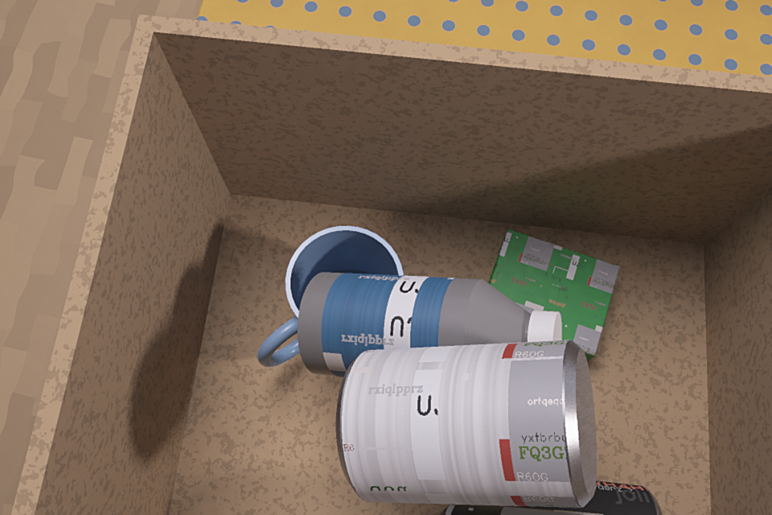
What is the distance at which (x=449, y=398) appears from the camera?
12.96 inches

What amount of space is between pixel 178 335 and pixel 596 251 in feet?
1.060

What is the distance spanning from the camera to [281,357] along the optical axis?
53.1 cm

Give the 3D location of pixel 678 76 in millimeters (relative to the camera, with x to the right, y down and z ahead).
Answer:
(154, -95, 395)

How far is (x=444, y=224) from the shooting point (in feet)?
1.968

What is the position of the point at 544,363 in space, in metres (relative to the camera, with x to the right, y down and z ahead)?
(0.068, 0.046, 0.325)

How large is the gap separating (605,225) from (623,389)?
4.92 inches

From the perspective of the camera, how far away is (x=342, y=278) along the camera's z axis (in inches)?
17.05

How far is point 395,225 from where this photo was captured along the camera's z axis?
599mm

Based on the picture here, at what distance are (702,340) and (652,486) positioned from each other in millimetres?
117

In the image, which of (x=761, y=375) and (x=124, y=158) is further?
(x=761, y=375)

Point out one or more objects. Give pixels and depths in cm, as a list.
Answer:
- box (556, 285): 55.4 cm
- can (470, 425): 32.2 cm

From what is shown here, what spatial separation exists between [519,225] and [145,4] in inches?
46.13

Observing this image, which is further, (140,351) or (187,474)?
(187,474)

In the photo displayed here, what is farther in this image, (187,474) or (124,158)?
(187,474)

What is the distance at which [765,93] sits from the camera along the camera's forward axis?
1.290ft

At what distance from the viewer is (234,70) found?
429 millimetres

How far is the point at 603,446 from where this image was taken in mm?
545
